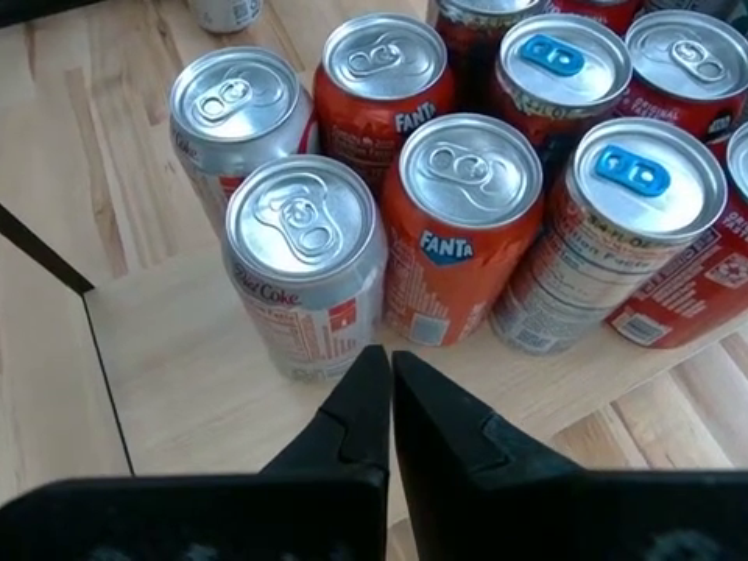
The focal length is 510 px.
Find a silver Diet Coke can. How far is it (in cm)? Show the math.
Location: (306, 246)
Edge pixels: (241, 300), (382, 230)
Size in pixels = sqrt((382 - 241)^2 + (300 - 230)^2) = 157 px
Actual size: about 5.9 cm
Distance from the camera = focal length * actual size / size in pixels = 510 * 5.9 / 157 = 19.2 cm
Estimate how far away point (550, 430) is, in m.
0.268
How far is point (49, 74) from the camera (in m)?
0.455
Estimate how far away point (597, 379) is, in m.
0.280
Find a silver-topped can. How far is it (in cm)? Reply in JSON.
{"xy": [639, 194], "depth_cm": 17.4}
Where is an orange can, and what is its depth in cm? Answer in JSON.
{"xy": [462, 200], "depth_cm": 18.6}
